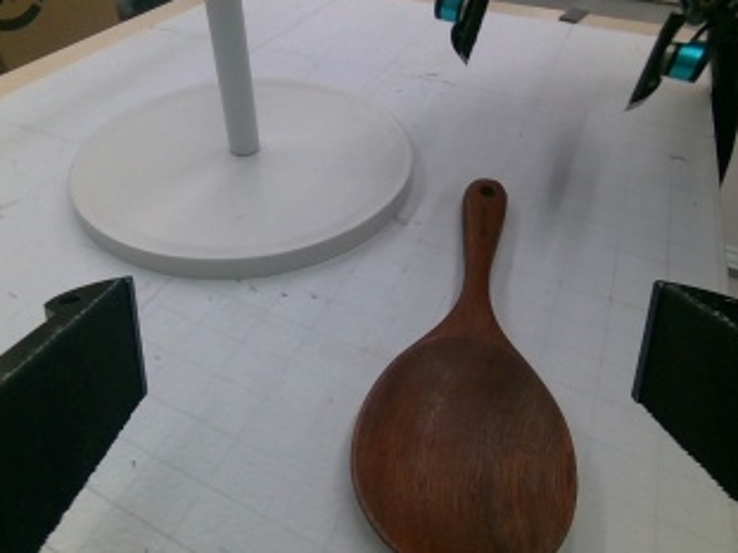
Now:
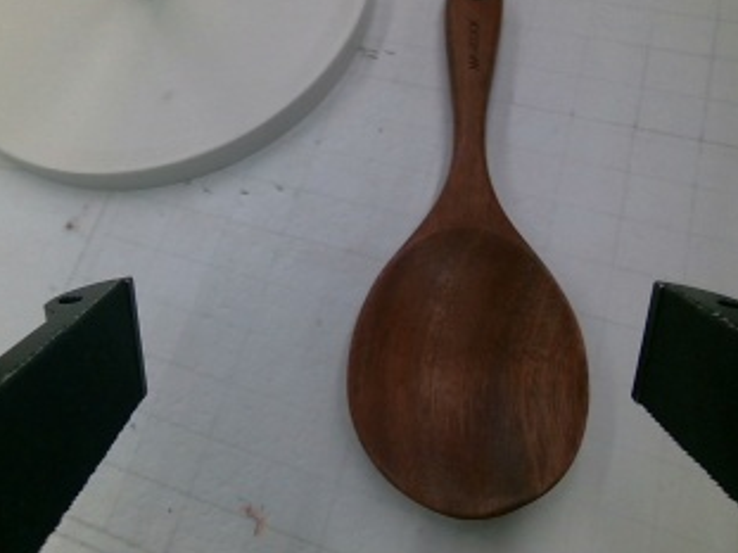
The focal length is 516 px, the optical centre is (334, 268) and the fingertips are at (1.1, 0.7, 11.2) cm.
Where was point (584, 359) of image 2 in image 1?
[572, 453]
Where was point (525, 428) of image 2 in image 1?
[517, 511]
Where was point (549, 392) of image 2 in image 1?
[539, 480]
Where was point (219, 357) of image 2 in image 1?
[232, 415]
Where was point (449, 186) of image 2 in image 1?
[457, 308]
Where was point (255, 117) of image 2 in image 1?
[306, 240]
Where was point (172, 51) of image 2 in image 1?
[250, 191]
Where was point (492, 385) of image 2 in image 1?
[486, 473]
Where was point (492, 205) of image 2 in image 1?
[493, 325]
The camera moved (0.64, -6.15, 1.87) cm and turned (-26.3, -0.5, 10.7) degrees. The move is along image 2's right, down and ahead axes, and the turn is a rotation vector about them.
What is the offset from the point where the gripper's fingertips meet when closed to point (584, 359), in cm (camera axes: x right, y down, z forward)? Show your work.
In image 1: (572, 453)
Lens distortion: small
Corrected for the turn = (572, 453) rotated by (26.3, 0.5, -10.7) degrees = (577, 164)
Disparity in y = 164 − 359 = -195 px
Pixels from centre = 164 − 268 = -104 px
Depth = (focal length × move down − pixels from centre × move ahead) / disparity = (516 × (-6.15) − (-104) × 1.87) / (-195) = (-3173.4 − (-194.48)) / (-195) = -2978.92 / (-195) = 15.3 cm
Right of the camera = (x − centre x) × depth / focal length = (584 − 334) × 15.3 / 516 = 7.4 cm
Down from the camera = (y − centre y) × depth / focal length = (359 − 268) × 15.3 / 516 = 2.7 cm
From the fingertips = (right, down, depth) − fingertips = (7.4, 2.7, 15.3) − (1.1, 0.7, 11.2) = (6.3, 2.0, 4.1) cm
Between the fingers? no
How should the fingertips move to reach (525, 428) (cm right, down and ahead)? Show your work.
In image 1: (517, 511)
Lens distortion: small
Corrected for the turn = (517, 511) rotated by (26.3, 0.5, -10.7) degrees = (524, 225)
Disparity in y = 225 − 428 = -203 px
Pixels from centre = 225 − 268 = -43 px
Depth = (focal length × move down − pixels from centre × move ahead) / disparity = (516 × (-6.15) − (-43) × 1.87) / (-203) = (-3173.4 − (-80.41)) / (-203) = -3092.99 / (-203) = 15.2 cm
Right of the camera = (x − centre x) × depth / focal length = (525 − 334) × 15.2 / 516 = 5.6 cm
Down from the camera = (y − centre y) × depth / focal length = (428 − 268) × 15.2 / 516 = 4.7 cm
From the fingertips = (right, down, depth) − fingertips = (5.6, 4.7, 15.2) − (1.1, 0.7, 11.2) = (4.5, 4.0, 4.0) cm
Between the fingers? no
